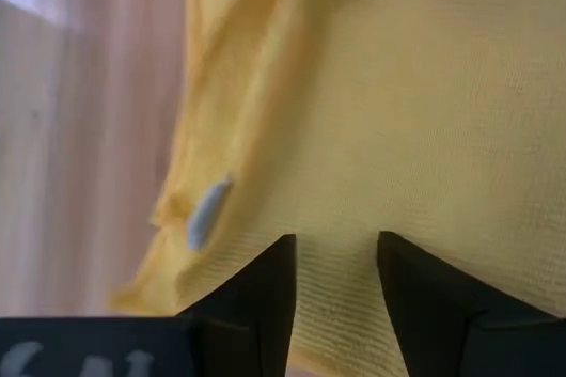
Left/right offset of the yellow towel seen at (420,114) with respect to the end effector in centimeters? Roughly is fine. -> Close to 3cm right.
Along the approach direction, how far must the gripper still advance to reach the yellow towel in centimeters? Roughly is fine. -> Approx. 2cm.
